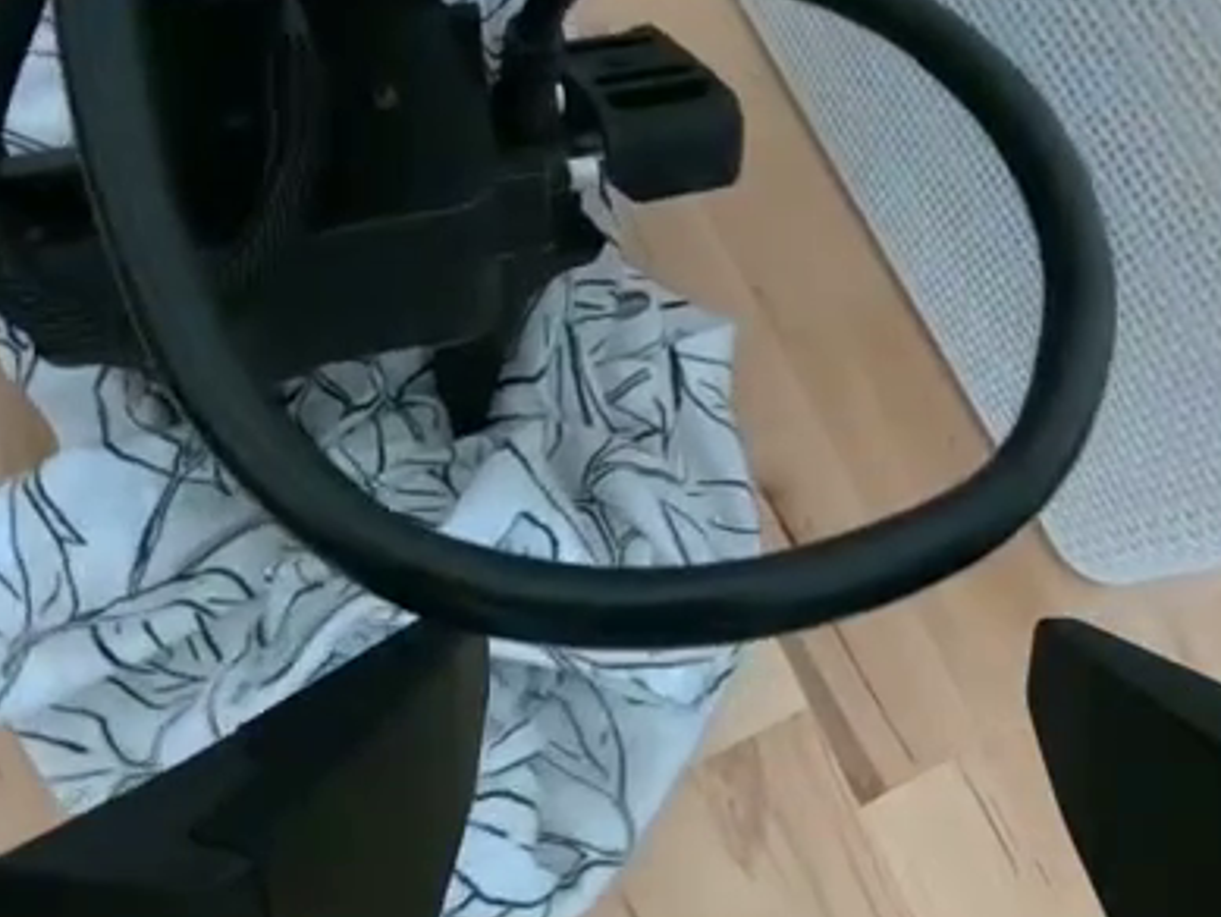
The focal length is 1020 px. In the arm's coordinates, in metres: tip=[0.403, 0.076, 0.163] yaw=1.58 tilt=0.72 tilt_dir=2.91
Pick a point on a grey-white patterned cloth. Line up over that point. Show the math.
Grey-white patterned cloth: pixel (158, 617)
Where the gripper would land: (580, 758)
Gap right in the picture ~ -0.101 m
Gap up in the picture ~ 0.028 m
Picture right, in the arm's axes = (cos(yaw), sin(yaw)) = (cos(1.58), sin(1.58)) = (-0.009, 1.000)
Picture up, in the arm's axes = (-sin(yaw), cos(yaw)) = (-1.000, -0.009)
Move = gap right * picture right + gap up * picture up = -0.101 * (-0.009, 1.000) + 0.028 * (-1.000, -0.009) = (-0.027, -0.101) m
Goal = tip + move = (0.403, 0.076) + (-0.027, -0.101) = (0.376, -0.025) m
Length of the move = sqrt((-0.027)**2 + (-0.101)**2) = 0.105 m
Lined up to begin with (within 0.02 m)? 0.105 >= 0.02, so no
